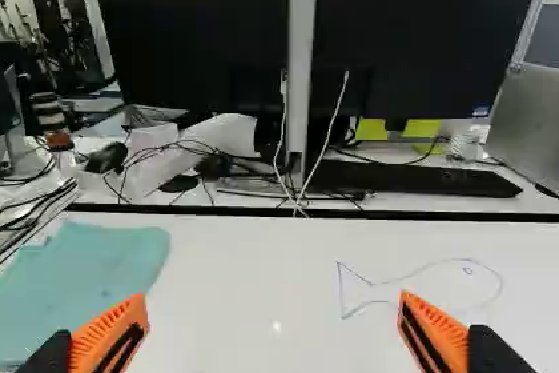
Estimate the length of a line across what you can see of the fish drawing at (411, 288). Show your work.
Physical size ≈ 23.3 cm
Edge pixels: (338, 289), (502, 287)
Size in pixels = sqrt((502 - 338)^2 + (289 - 287)^2) = 164 px
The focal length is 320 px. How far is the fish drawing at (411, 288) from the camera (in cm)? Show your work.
Depth = focal length * physical size / size in pixels = 320 * 23.3 / 164 = 45.5 cm
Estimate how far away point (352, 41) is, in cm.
58.1
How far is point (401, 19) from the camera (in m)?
0.559
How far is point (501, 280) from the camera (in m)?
0.461
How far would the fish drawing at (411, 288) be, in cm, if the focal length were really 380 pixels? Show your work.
Depth = focal length * physical size / size in pixels = 380 * 23.3 / 164 = 54.0 cm
